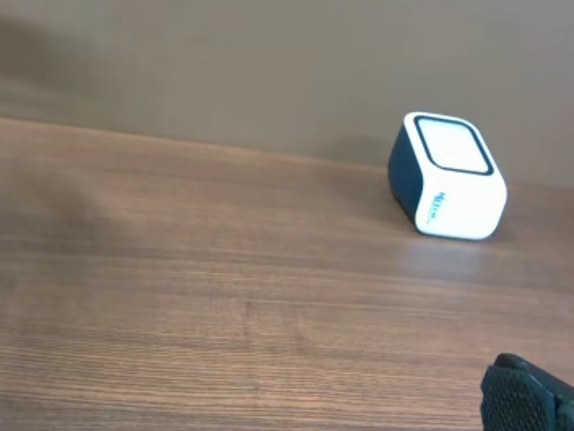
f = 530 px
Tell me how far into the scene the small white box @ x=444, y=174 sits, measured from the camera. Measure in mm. ~510 millimeters.
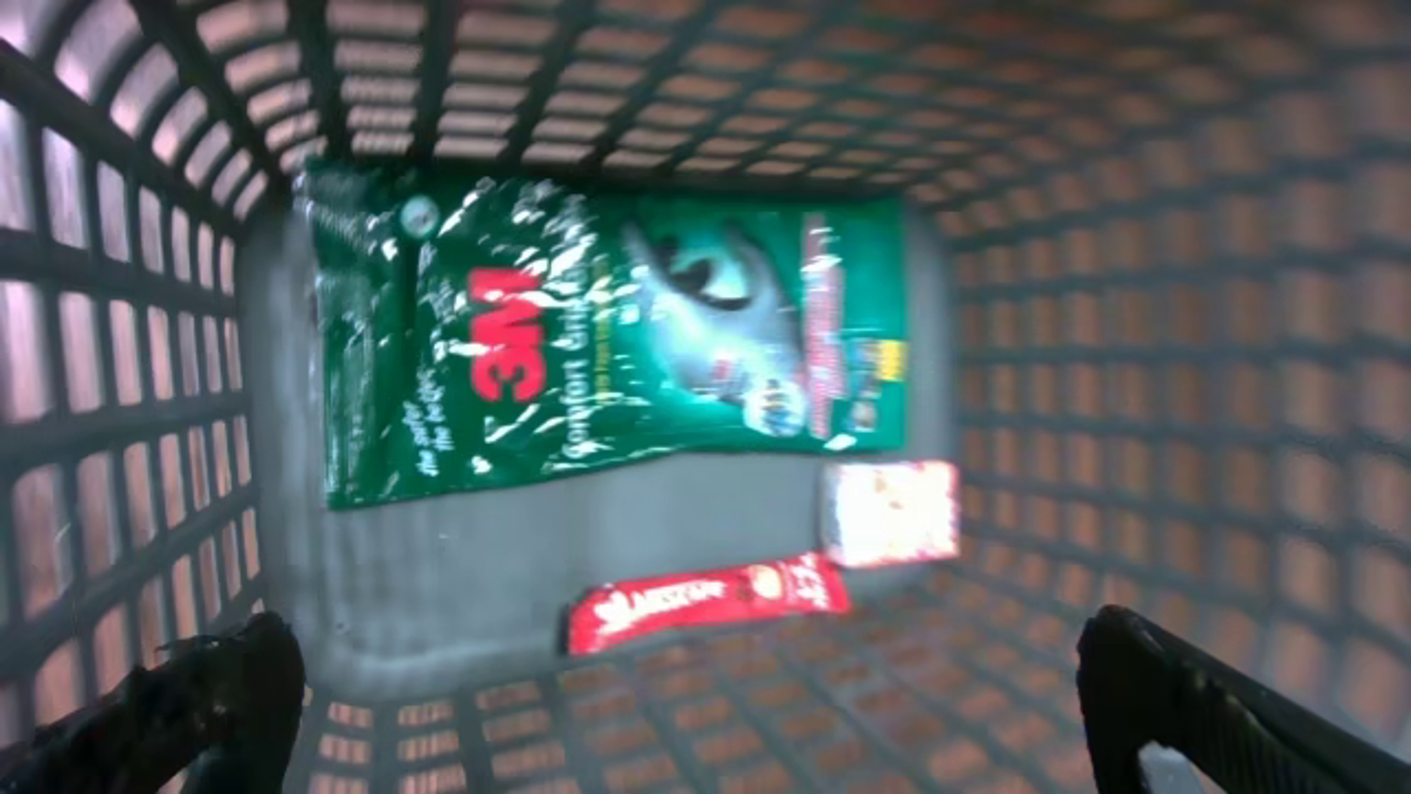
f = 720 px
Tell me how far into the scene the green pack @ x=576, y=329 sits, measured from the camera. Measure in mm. ~327 millimeters.
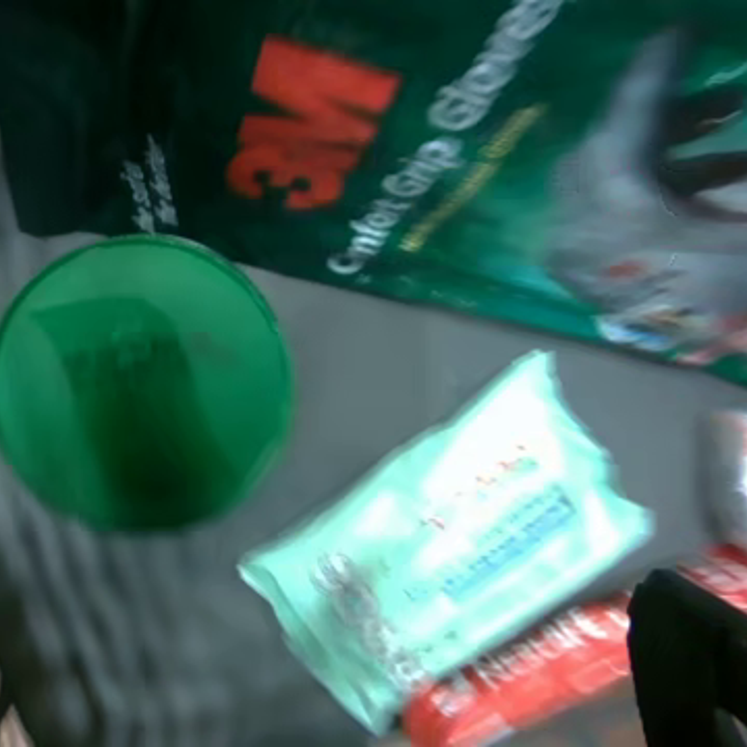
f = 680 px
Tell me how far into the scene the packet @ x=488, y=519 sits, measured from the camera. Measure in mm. ~223 millimeters.
